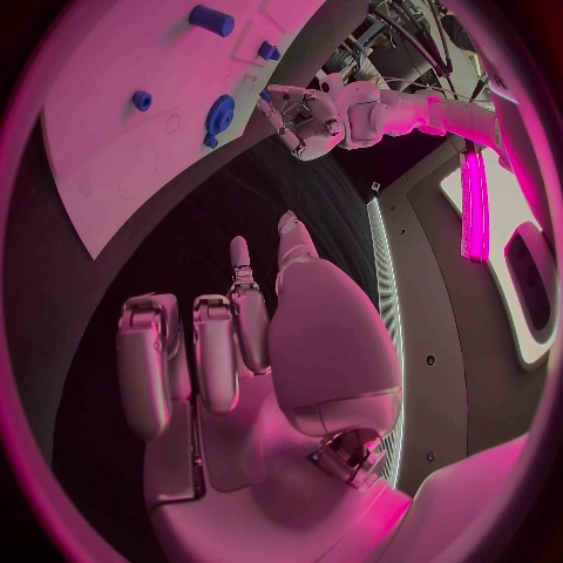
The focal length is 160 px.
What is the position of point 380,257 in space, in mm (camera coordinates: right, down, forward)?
(1525, -276, 2030)

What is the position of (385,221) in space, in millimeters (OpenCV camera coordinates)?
(1820, -805, 2224)

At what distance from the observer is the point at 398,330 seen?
1458 millimetres

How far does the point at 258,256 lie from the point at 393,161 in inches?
122.42

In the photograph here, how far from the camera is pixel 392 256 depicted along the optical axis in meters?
1.890

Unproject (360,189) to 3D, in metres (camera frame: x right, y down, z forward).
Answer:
(1.570, -1.377, 2.544)

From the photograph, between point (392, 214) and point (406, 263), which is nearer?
point (406, 263)

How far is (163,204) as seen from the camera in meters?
0.246

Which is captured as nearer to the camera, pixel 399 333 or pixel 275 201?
pixel 275 201

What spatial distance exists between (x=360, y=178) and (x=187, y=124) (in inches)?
122.36

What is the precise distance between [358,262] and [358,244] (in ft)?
0.855

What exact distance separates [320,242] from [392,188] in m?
2.561

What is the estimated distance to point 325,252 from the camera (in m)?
1.070

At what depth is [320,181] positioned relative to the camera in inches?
53.99

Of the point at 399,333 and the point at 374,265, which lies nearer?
the point at 399,333

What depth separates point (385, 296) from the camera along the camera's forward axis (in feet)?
5.738

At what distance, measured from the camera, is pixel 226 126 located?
21.8cm

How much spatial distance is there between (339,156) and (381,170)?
886 mm

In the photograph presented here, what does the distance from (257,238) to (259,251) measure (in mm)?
48

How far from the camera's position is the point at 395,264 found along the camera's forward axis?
5.913ft

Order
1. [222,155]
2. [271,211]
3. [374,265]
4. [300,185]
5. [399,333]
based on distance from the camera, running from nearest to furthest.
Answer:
[222,155] < [271,211] < [300,185] < [399,333] < [374,265]

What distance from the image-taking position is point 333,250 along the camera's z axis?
1.165 metres

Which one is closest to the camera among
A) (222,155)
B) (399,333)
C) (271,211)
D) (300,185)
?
(222,155)
